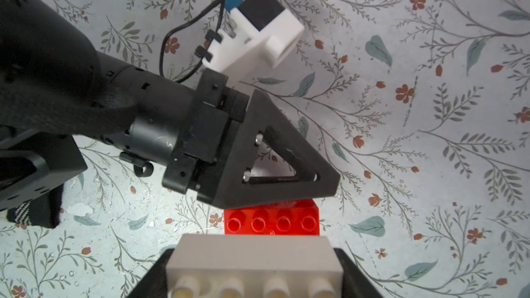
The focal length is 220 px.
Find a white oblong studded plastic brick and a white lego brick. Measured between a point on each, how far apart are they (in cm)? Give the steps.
White oblong studded plastic brick: pixel (321, 293), depth ~ 6.8 cm
White lego brick: pixel (256, 286), depth ~ 7.0 cm
Difference in the image plane ~ 2.0 cm
Depth difference = 7.0 - 6.8 = 0.2 cm
Straight-line distance = sqrt(difference in the image plane**2 + depth difference**2) = sqrt(2.0**2 + 0.2**2) = 2.0 cm
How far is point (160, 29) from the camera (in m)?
0.227
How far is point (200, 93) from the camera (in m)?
0.120
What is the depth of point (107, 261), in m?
0.239
